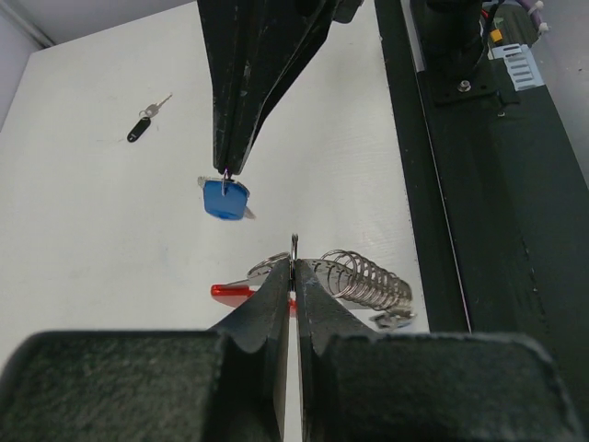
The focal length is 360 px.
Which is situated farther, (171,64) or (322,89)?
(171,64)

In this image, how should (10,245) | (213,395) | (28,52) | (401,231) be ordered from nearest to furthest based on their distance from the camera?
(213,395), (401,231), (10,245), (28,52)

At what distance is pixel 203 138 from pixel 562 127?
435mm

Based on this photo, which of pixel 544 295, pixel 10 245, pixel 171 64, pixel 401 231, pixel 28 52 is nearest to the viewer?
pixel 544 295

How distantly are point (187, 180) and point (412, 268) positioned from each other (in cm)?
31.5

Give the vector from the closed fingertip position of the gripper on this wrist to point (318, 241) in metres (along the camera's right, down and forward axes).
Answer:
(0.026, 0.000, 0.255)

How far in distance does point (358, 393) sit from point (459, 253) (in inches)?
14.10

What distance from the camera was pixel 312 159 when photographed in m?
0.450

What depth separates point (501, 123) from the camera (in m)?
0.393

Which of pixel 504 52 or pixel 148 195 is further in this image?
pixel 148 195

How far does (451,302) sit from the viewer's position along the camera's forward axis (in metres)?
0.343

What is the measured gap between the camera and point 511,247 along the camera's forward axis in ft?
1.124

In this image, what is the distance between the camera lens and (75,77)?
66.9cm

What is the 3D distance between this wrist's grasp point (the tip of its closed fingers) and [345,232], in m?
0.257

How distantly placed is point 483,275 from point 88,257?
0.486 metres

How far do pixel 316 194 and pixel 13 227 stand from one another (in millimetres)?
482

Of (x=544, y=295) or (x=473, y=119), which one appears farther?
(x=473, y=119)

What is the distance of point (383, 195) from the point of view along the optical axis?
1.327 feet

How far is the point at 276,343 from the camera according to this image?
2.81 inches

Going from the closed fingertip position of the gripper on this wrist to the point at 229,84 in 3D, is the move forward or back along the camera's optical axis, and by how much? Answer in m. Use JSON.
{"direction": "back", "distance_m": 0.019}

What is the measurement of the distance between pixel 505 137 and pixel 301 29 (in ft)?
1.157

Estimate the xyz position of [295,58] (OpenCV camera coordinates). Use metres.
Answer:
(0.000, -0.074, 0.157)

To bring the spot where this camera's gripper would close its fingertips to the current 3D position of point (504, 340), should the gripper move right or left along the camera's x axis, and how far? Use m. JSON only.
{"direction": "right", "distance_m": 0.021}

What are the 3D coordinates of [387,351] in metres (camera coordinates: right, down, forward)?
(0.008, 0.011, 0.033)

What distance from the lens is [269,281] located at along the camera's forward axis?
4.65 inches

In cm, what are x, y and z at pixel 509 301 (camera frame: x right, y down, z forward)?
(19.4, 6.8, 32.6)

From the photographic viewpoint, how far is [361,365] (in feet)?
0.107
